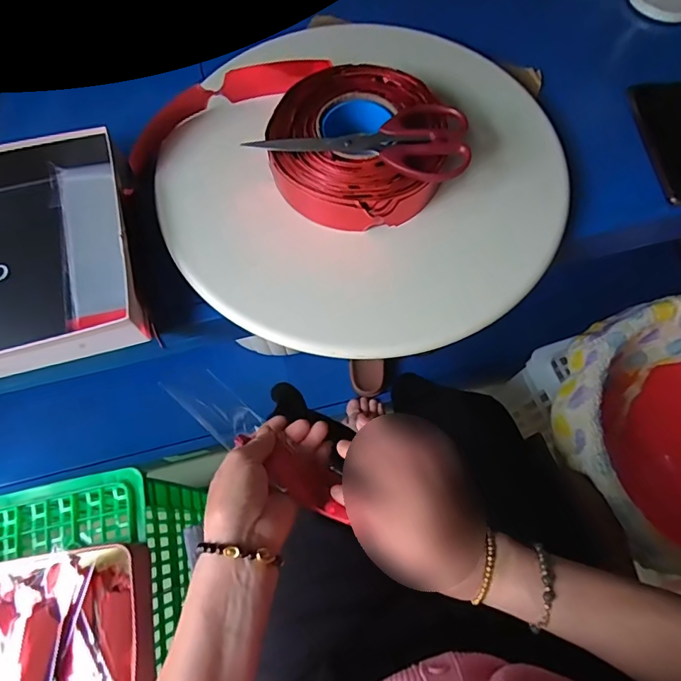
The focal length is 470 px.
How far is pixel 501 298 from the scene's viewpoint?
431mm

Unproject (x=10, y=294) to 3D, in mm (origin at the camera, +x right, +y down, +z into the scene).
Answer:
(-359, -50, 513)

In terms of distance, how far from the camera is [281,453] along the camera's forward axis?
39.9cm

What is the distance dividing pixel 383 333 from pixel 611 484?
0.305 metres

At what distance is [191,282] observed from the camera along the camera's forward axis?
435 mm

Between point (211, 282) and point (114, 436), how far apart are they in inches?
23.34

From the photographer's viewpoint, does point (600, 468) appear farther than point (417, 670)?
Yes

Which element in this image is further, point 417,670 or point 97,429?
point 97,429

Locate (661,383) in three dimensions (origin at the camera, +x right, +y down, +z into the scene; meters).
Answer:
(0.442, 0.059, 0.648)

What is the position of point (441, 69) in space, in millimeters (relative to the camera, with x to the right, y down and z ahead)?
(111, -296, 514)

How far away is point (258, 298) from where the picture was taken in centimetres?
43.5

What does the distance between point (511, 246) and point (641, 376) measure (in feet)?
1.209

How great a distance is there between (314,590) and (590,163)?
80.6 cm

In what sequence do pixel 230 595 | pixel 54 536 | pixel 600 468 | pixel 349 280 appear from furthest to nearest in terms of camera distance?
pixel 54 536 → pixel 600 468 → pixel 349 280 → pixel 230 595

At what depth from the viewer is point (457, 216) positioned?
458mm

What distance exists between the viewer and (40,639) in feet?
1.667

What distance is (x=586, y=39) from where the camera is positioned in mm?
730

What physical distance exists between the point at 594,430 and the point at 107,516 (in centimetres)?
60.1

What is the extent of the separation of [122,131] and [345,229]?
0.272 metres

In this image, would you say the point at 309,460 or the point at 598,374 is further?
the point at 598,374

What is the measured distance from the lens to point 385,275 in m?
0.447

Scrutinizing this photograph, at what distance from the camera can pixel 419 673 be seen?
310 mm

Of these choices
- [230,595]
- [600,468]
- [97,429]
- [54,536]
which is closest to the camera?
[230,595]
